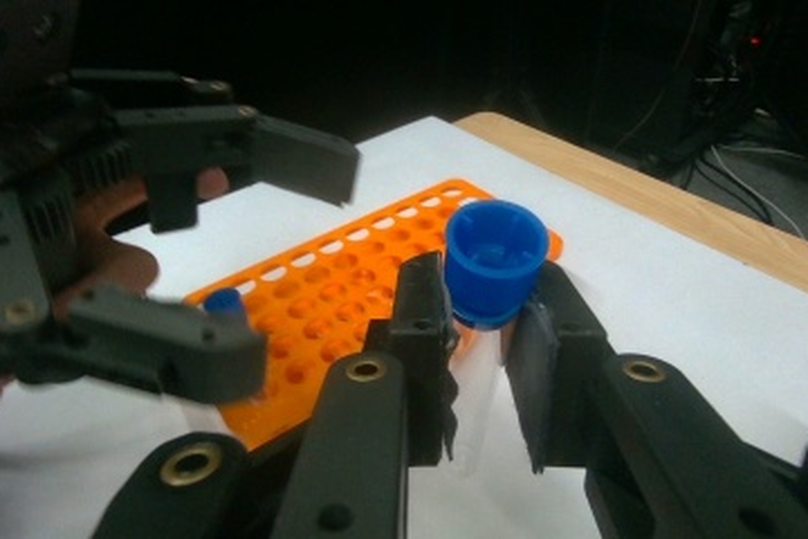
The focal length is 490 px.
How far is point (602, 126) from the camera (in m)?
1.566
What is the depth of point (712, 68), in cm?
161.1
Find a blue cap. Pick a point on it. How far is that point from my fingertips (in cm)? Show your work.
Where the fingertips would meet: pixel (466, 297), depth ~ 11.2 cm
Blue cap: pixel (497, 234), depth ~ 7.4 cm
Forward = object depth - fingertip depth = 7.4 - 11.2 = -3.8 cm
Right of the fingertips ~ 0.2 cm
Down from the fingertips ~ -1.2 cm
Total distance = sqrt(forward**2 + right**2 + down**2) = sqrt((-3.8)**2 + 0.2**2 + (-1.2)**2) = 4.0 cm
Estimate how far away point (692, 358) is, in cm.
31.7
